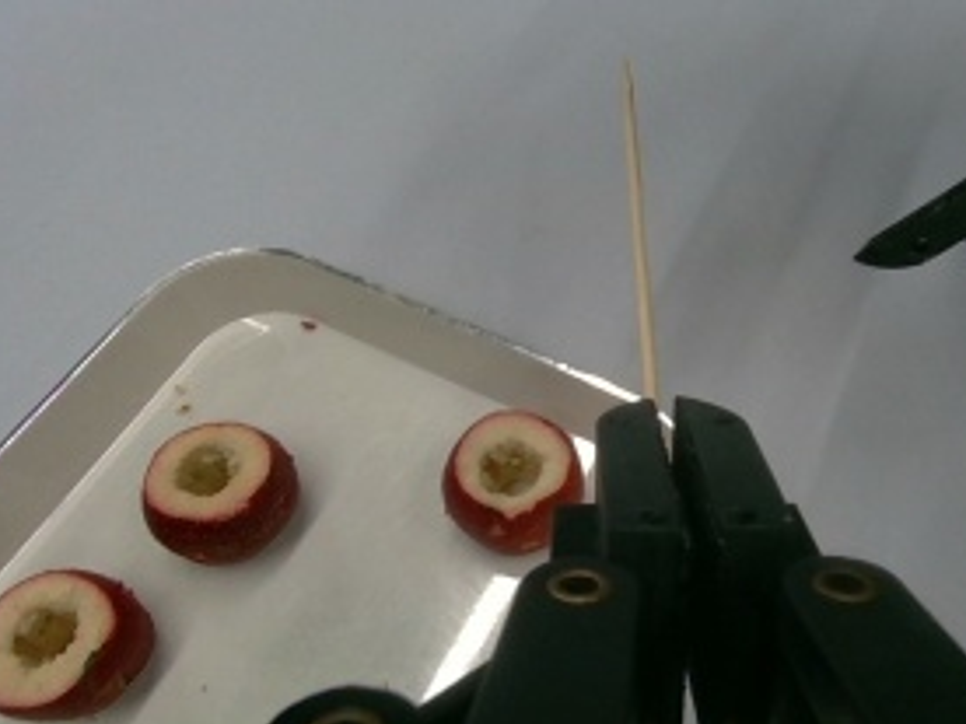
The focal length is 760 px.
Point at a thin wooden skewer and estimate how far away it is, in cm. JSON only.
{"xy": [628, 78], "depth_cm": 24.8}
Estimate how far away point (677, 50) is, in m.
0.259
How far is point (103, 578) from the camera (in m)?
0.154
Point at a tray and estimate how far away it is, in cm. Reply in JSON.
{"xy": [267, 341], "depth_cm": 20.0}
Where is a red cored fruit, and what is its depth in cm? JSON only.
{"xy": [68, 631], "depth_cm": 15.2}
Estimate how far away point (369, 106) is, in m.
0.247
